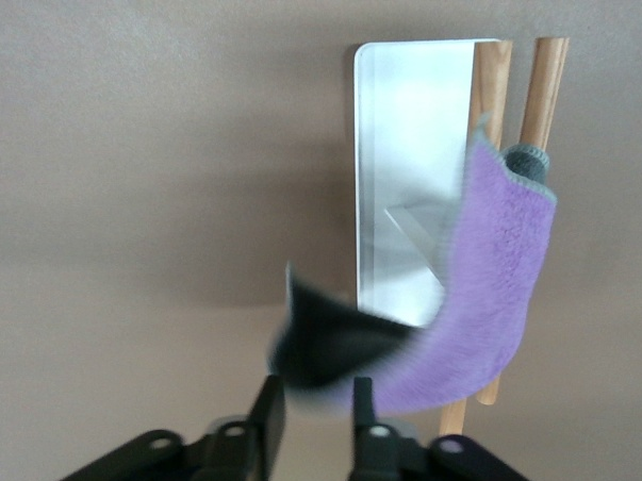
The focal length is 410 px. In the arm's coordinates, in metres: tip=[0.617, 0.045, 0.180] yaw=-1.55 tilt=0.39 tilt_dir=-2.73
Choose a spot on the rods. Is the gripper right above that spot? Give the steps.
Rods: at (548, 86)
Spot straight below the gripper: (293, 240)
Gap right in the image: about 0.127 m
Gap up in the image: about 0.115 m
Image right, in the arm's axes = (cos(yaw), sin(yaw)) = (cos(-1.55), sin(-1.55)) = (0.021, -1.000)
Image up, in the arm's axes = (-sin(yaw), cos(yaw)) = (1.000, 0.021)
Move = gap right * image right + gap up * image up = 0.127 * (0.021, -1.000) + 0.115 * (1.000, 0.021) = (0.118, -0.125) m
Goal = tip + move = (0.617, 0.045) + (0.118, -0.125) = (0.735, -0.080) m
Length of the move = sqrt(0.118^2 + (-0.125)^2) = 0.172 m
Lined up (within 0.02 m)? 0.172 >= 0.02, so no
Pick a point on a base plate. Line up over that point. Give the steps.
Base plate: at (410, 139)
Spot straight below the gripper: (293, 240)
Gap right in the image: about 0.091 m
Gap up in the image: about 0.075 m
Image right, in the arm's axes = (cos(yaw), sin(yaw)) = (cos(-1.55), sin(-1.55)) = (0.021, -1.000)
Image up, in the arm's axes = (-sin(yaw), cos(yaw)) = (1.000, 0.021)
Move = gap right * image right + gap up * image up = 0.091 * (0.021, -1.000) + 0.075 * (1.000, 0.021) = (0.077, -0.089) m
Goal = tip + move = (0.617, 0.045) + (0.077, -0.089) = (0.694, -0.044) m
Length of the move = sqrt(0.077^2 + (-0.089)^2) = 0.118 m
Lined up to begin with (within 0.02 m)? 0.118 >= 0.02, so no
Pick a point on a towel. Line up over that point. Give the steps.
Towel: at (490, 288)
Spot straight below the gripper: (293, 240)
Gap right in the image: about 0.090 m
Gap up in the image: about 0.027 m (measured parallel to the ground, though from here the point appears below the landing spot)
Image right, in the arm's axes = (cos(yaw), sin(yaw)) = (cos(-1.55), sin(-1.55)) = (0.021, -1.000)
Image up, in the arm's axes = (-sin(yaw), cos(yaw)) = (1.000, 0.021)
Move = gap right * image right + gap up * image up = 0.090 * (0.021, -1.000) + 0.027 * (1.000, 0.021) = (0.029, -0.089) m
Goal = tip + move = (0.617, 0.045) + (0.029, -0.089) = (0.646, -0.044) m
Length of the move = sqrt(0.029^2 + (-0.089)^2) = 0.094 m
Lined up to begin with (within 0.02 m)? 0.094 >= 0.02, so no
